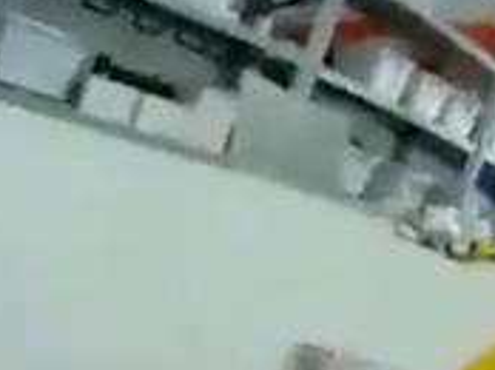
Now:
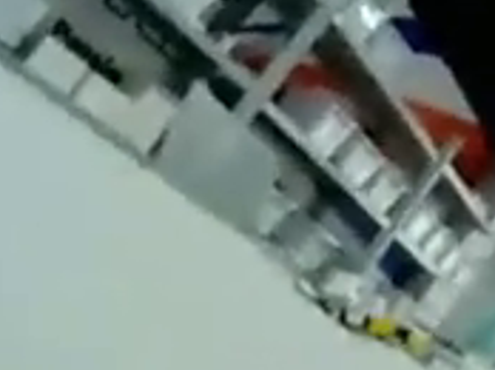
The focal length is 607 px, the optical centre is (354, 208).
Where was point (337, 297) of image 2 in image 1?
[439, 232]
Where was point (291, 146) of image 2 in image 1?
[357, 102]
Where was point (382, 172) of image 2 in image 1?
[452, 99]
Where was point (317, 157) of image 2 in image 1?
[385, 105]
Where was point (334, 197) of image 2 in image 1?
[414, 138]
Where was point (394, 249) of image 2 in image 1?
[486, 169]
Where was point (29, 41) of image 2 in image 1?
[75, 87]
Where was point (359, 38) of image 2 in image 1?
out of view
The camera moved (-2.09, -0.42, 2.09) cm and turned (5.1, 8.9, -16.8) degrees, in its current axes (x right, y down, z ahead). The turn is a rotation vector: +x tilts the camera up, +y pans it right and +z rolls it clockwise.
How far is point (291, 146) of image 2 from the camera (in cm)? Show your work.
Same point in image 1: (357, 102)
Lens distortion: small
Corrected for the turn = (357, 102) rotated by (-5.1, -8.9, 16.8) degrees = (287, 147)
Disparity in x = 287 - 291 = -4 px, too small to triangulate
Depth ~ 350.9 cm
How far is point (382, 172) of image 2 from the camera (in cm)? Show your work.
Same point in image 1: (452, 99)
Lens distortion: small
Corrected for the turn = (452, 99) rotated by (-5.1, -8.9, 16.8) degrees = (376, 173)
Disparity in x = 376 - 382 = -6 px, too small to triangulate
Depth ~ 348.3 cm
